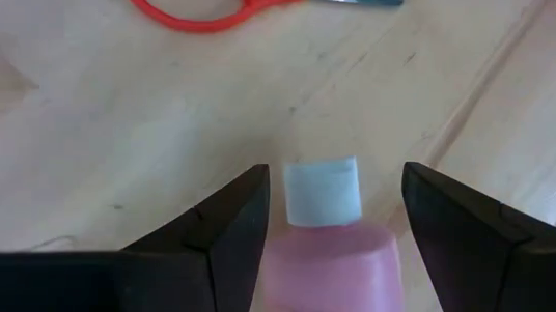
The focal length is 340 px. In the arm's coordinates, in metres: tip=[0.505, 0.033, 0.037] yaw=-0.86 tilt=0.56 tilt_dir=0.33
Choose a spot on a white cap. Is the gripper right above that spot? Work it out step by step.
White cap: pixel (324, 200)
Spot straight below the gripper: (339, 181)
Gap right in the image: about -0.005 m
Gap up in the image: about -0.006 m
Image right, in the arm's axes = (cos(yaw), sin(yaw)) = (cos(-0.86), sin(-0.86)) = (0.652, -0.758)
Image up, in the arm's axes = (-sin(yaw), cos(yaw)) = (0.758, 0.652)
Move = gap right * image right + gap up * image up = -0.005 * (0.652, -0.758) + (-0.006) * (0.758, 0.652) = (-0.008, 0.000) m
Target = tip + move = (0.505, 0.033) + (-0.008, 0.000) = (0.497, 0.033) m
Length of the move = sqrt((-0.008)^2 + 0.000^2) = 0.008 m
Lined up (within 0.02 m)? 0.008 < 0.02, so yes
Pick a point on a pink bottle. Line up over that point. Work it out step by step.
Pink bottle: pixel (330, 262)
Spot straight below the gripper: (339, 181)
Gap right in the image: about -0.005 m
Gap up in the image: about -0.025 m
Image right, in the arm's axes = (cos(yaw), sin(yaw)) = (cos(-0.86), sin(-0.86)) = (0.652, -0.758)
Image up, in the arm's axes = (-sin(yaw), cos(yaw)) = (0.758, 0.652)
Move = gap right * image right + gap up * image up = -0.005 * (0.652, -0.758) + (-0.025) * (0.758, 0.652) = (-0.022, -0.013) m
Target = tip + move = (0.505, 0.033) + (-0.022, -0.013) = (0.483, 0.020) m
Length of the move = sqrt((-0.022)^2 + (-0.013)^2) = 0.026 m
Lined up already (within 0.02 m)? 0.026 >= 0.02, so no
